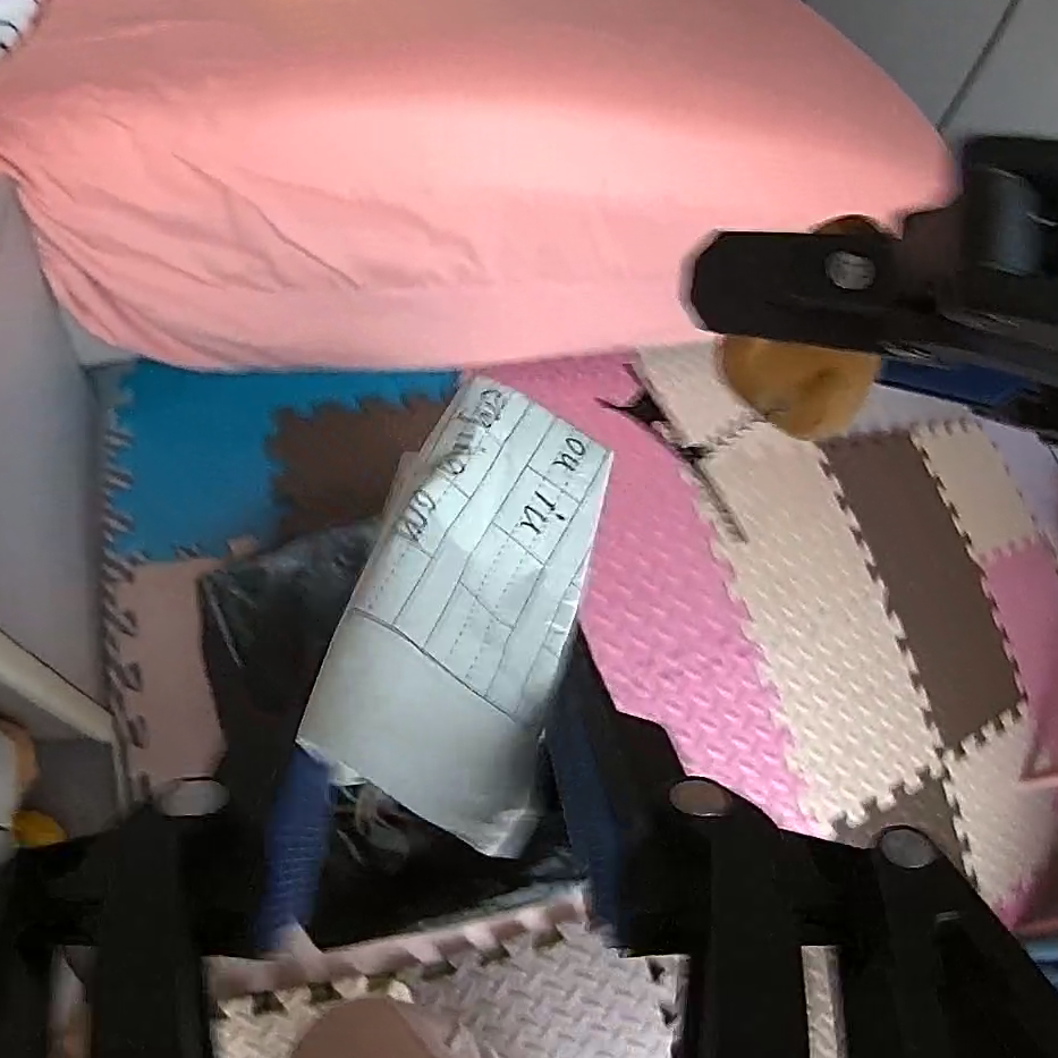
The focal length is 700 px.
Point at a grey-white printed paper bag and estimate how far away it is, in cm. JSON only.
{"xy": [464, 615], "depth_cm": 10.3}
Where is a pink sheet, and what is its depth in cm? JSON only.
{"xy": [447, 128], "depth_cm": 64.9}
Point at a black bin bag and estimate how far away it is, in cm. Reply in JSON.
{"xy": [277, 607], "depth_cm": 63.2}
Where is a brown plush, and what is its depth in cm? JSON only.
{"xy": [793, 381], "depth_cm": 11.0}
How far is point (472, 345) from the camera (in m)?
0.920
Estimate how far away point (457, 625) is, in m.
0.101
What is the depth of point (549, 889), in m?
0.502
